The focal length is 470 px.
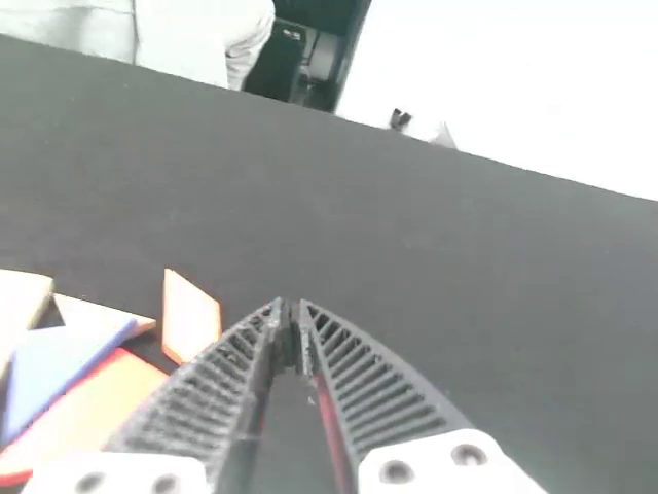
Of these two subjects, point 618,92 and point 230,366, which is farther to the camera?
point 618,92

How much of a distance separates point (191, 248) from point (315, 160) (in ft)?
0.442

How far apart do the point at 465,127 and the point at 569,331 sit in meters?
0.988

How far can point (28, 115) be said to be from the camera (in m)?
0.325

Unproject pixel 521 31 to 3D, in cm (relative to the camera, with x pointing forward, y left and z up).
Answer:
(104.8, -44.4, 46.5)

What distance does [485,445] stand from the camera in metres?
0.077

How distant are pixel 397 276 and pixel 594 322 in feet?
0.454

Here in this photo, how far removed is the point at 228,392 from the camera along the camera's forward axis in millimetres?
92

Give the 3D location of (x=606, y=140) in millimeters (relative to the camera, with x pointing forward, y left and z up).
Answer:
(1041, -628, 220)

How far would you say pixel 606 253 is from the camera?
0.373m

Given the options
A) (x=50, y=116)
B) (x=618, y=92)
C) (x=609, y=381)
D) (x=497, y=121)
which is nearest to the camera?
(x=609, y=381)

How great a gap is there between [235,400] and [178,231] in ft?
0.671

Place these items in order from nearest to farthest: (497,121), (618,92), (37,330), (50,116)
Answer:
1. (37,330)
2. (50,116)
3. (618,92)
4. (497,121)

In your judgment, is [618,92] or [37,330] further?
[618,92]

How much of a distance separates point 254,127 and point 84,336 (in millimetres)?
220

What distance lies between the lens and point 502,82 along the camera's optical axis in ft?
3.653

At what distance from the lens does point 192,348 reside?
225mm

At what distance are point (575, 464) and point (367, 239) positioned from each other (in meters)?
0.170

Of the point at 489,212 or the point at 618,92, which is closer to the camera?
the point at 489,212

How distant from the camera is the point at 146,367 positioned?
21.4cm

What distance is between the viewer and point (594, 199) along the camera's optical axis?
0.428 m

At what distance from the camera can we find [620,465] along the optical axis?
0.798ft

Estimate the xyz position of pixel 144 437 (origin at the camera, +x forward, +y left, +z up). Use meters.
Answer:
(0.081, 0.031, -0.034)
